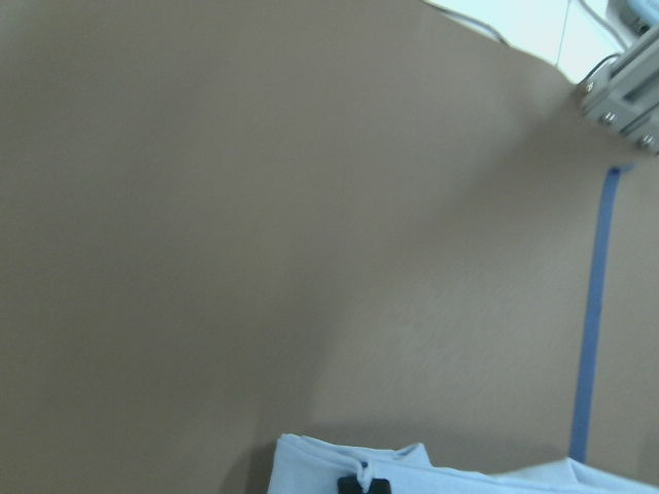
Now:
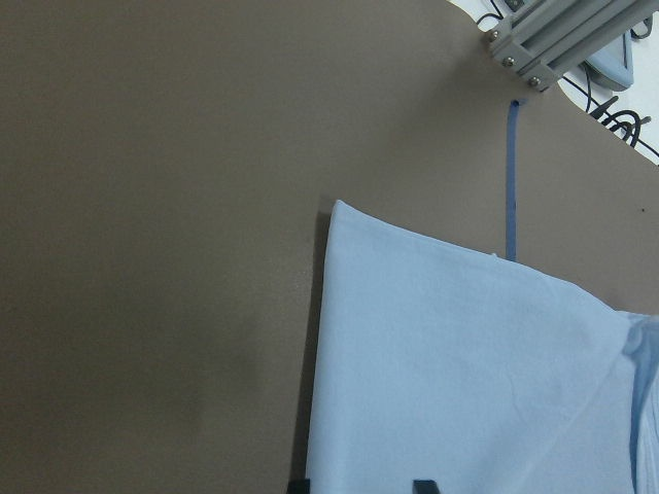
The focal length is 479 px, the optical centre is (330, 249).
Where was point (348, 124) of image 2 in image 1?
[365, 209]
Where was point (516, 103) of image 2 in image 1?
[616, 171]
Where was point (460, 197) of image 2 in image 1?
[516, 297]
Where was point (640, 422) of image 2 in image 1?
out of view
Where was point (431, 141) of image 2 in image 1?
[481, 226]
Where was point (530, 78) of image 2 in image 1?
[639, 138]
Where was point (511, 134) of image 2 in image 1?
[605, 211]
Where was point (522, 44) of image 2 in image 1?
[624, 98]
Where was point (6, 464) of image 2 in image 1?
out of view
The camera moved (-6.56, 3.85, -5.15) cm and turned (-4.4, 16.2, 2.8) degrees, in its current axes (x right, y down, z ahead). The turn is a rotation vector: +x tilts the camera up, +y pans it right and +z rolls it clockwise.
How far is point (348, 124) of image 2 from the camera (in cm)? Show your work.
Same point in image 1: (365, 209)
Lens distortion: small
Corrected for the turn = (365, 209) rotated by (4.4, -16.2, -2.8) degrees = (225, 172)
Parallax in x = 225 - 348 = -123 px
Pixels from centre = 225 - 330 = -105 px
Depth = (focal length × move right - pixels from centre × move ahead) / parallax = (479 × (-6.56) - (-105) × (-5.15)) / (-123) = (-3142.24 - 540.75) / (-123) = -3682.99 / (-123) = 29.9 cm
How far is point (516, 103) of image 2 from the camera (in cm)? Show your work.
Same point in image 1: (616, 171)
Lens distortion: small
Corrected for the turn = (616, 171) rotated by (4.4, -16.2, -2.8) degrees = (454, 134)
Parallax in x = 454 - 516 = -62 px
Pixels from centre = 454 - 330 = 124 px
Depth = (focal length × move right - pixels from centre × move ahead) / parallax = (479 × (-6.56) - 124 × (-5.15)) / (-62) = (-3142.24 - (-638.6)) / (-62) = -2503.64 / (-62) = 40.4 cm
